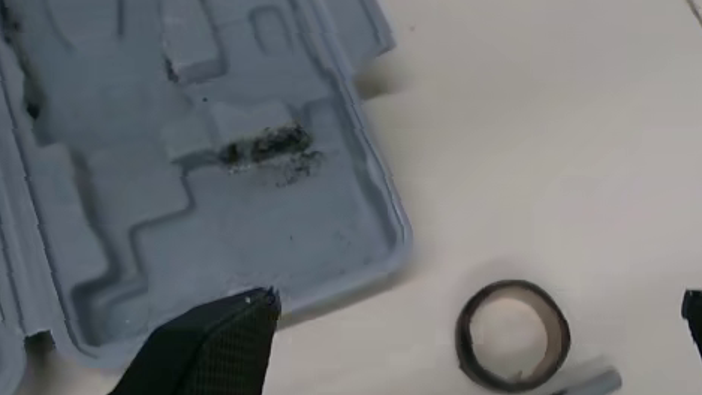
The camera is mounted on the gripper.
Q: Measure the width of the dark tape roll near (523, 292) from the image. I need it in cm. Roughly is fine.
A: 4 centimetres.
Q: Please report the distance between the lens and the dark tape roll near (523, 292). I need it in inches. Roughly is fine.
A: 9 inches.
